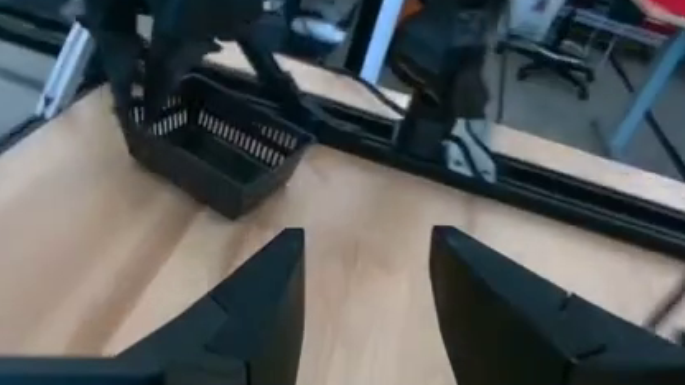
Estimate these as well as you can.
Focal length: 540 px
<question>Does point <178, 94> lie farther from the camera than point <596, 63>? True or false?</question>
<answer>false</answer>
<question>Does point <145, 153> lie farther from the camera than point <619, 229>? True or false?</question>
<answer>false</answer>
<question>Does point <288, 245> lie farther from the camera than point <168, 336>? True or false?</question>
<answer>true</answer>
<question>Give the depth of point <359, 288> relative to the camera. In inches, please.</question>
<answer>17</answer>
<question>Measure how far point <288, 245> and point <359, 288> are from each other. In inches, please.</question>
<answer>13</answer>
